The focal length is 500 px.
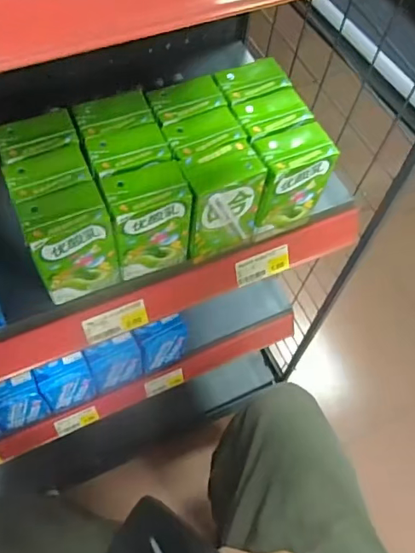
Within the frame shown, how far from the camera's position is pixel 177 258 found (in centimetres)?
47.4

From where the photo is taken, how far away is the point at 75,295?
1.492 feet

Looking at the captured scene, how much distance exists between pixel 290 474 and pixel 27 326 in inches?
13.56

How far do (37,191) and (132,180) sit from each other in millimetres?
74

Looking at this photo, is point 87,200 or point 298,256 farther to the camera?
point 298,256

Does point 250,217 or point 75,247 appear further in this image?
point 250,217

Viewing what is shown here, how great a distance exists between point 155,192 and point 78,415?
44.6cm

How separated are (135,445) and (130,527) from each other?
2.369ft

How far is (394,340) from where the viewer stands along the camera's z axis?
137.7cm

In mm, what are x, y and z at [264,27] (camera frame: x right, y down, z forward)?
(68, -297, 598)

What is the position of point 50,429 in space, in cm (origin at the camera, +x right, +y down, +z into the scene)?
(-22.1, 21.5, 70.5)

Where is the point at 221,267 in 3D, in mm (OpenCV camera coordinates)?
(14, -9, 502)

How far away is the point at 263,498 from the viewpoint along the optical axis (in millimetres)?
585

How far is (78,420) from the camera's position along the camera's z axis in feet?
2.381

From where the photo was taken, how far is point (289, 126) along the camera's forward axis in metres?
0.436

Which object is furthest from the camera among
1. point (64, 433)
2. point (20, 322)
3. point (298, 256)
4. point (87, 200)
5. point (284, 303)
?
point (284, 303)

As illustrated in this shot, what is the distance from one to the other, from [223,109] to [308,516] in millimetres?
423

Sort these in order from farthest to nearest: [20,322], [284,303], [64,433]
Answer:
[284,303], [64,433], [20,322]

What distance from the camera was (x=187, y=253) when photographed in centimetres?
47.1

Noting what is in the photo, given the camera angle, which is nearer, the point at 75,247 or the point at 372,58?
the point at 75,247

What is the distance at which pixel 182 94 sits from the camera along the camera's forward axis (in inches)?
17.62

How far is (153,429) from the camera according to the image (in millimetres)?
1033

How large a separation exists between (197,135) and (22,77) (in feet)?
0.832
